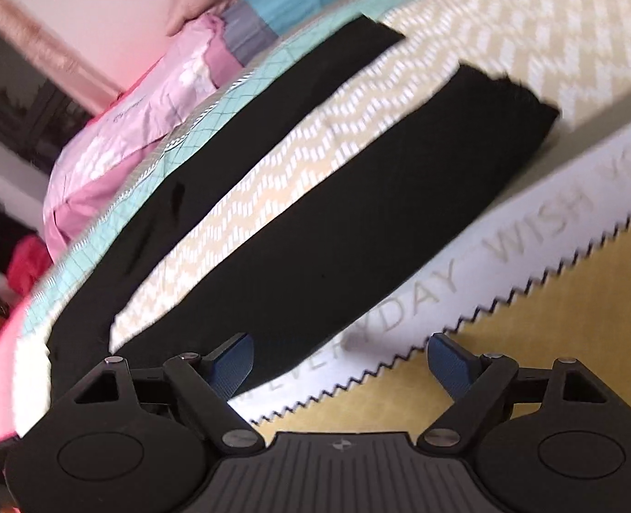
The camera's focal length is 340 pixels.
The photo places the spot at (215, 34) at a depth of 81.6 cm.
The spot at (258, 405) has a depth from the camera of 20.6 cm.
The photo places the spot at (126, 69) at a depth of 126.2 cm.
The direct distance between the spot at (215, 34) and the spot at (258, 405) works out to 98.9 cm.
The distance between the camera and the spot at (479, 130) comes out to 18.5 cm.
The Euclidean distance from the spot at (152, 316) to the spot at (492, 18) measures 46.0 cm.
